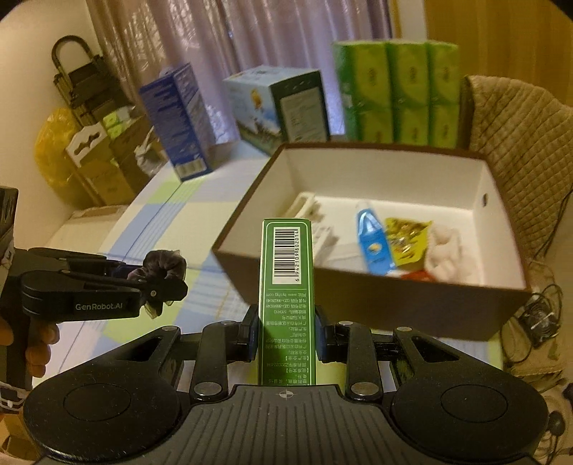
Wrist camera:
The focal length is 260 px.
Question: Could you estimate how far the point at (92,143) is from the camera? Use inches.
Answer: 48.0 in.

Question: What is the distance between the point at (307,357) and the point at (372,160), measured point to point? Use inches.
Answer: 14.3 in.

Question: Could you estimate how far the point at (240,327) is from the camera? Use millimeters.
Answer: 107 mm.

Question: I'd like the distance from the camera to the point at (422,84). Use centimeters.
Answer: 39.4 cm.

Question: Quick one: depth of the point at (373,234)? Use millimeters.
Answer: 394 mm.

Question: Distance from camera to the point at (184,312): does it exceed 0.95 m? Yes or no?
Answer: No.

